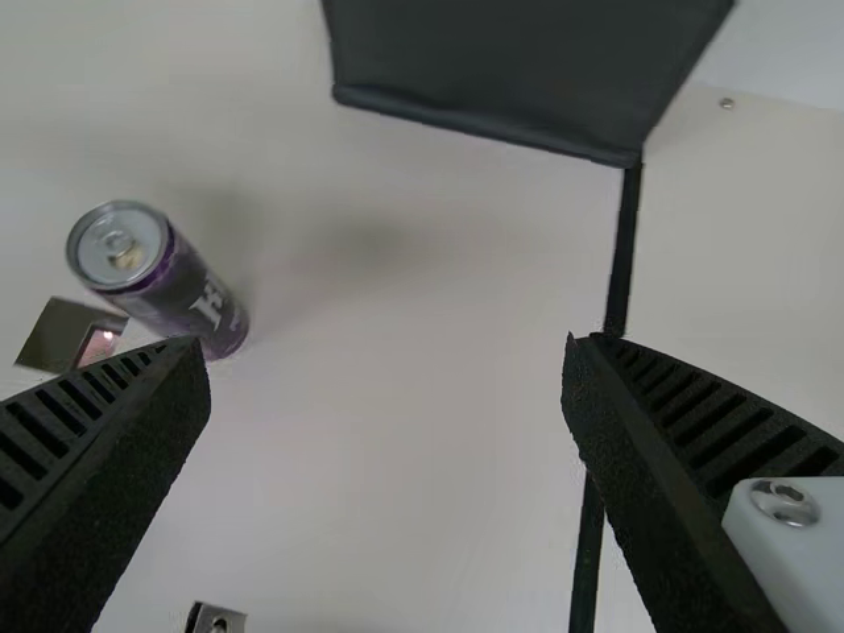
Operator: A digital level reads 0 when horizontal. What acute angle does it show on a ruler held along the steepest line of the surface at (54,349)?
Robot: about 1 degree
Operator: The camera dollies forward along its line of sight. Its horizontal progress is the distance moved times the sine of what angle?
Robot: about 19 degrees
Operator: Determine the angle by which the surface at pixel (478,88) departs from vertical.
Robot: about 2 degrees
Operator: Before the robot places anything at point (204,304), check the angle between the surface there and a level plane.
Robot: about 88 degrees
